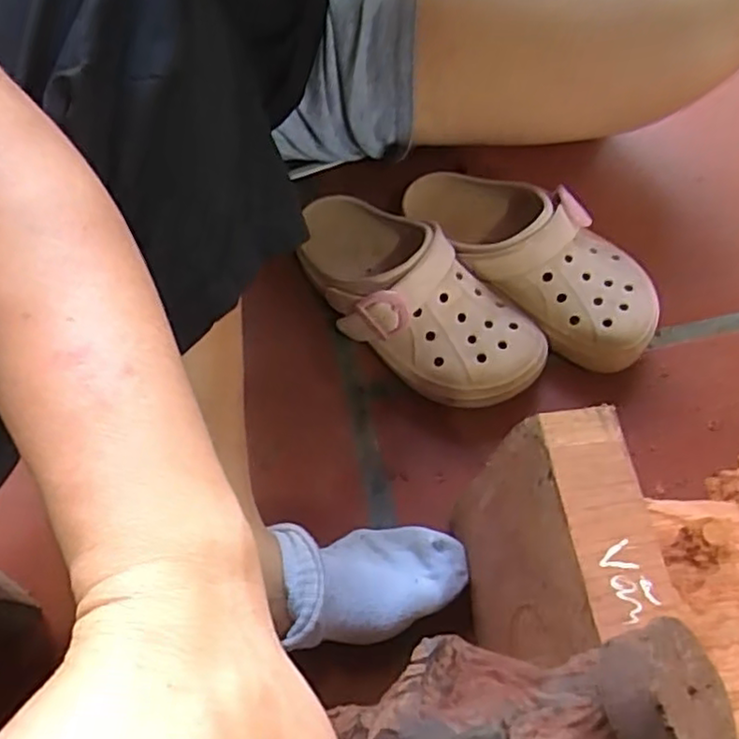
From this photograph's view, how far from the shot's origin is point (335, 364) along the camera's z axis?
61.7 centimetres

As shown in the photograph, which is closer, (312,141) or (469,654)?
(469,654)

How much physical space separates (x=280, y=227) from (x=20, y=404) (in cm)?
22.9

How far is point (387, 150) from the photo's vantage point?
63.1 centimetres

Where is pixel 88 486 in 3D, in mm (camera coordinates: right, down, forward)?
(-81, 34, 195)

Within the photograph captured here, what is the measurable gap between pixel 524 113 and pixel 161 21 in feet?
1.101

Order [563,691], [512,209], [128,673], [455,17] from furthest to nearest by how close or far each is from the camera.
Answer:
[512,209], [455,17], [563,691], [128,673]

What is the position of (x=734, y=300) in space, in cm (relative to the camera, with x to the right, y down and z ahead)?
(32.2, -6.1, 59.4)

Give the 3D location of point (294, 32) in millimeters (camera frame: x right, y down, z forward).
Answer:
(-60, -270, 540)

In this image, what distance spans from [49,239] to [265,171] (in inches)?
7.32

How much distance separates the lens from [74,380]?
0.681ft

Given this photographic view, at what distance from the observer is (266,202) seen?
39.7 cm

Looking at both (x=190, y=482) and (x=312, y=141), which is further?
(x=312, y=141)

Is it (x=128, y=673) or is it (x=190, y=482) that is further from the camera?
(x=190, y=482)

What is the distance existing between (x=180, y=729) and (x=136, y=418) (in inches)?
3.50

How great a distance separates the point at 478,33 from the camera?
531mm

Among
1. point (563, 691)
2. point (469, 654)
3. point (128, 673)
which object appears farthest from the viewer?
point (469, 654)

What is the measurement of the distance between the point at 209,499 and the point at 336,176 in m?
0.519

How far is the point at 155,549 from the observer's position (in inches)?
7.43

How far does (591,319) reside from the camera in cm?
54.6

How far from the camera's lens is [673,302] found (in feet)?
1.970

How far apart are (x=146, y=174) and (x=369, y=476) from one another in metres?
0.301

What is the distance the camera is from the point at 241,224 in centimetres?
39.4
